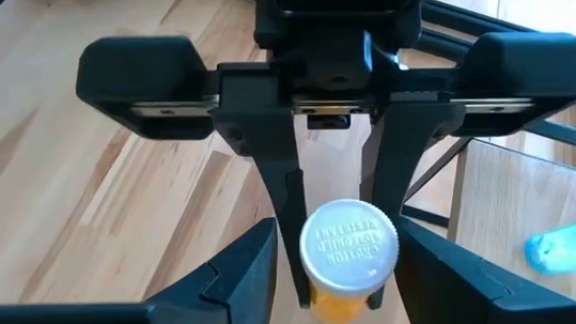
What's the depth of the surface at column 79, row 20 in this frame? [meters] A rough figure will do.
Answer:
That's 0.43 m.
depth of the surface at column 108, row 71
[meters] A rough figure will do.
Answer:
Around 0.11 m.
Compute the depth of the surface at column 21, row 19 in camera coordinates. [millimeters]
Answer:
About 426 mm.
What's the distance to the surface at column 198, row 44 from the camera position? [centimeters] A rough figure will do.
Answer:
The camera is 42 cm from the surface at column 198, row 44.
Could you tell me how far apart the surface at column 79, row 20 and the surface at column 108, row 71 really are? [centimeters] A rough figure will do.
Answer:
They're about 40 cm apart.
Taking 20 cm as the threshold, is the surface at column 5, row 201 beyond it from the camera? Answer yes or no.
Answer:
Yes
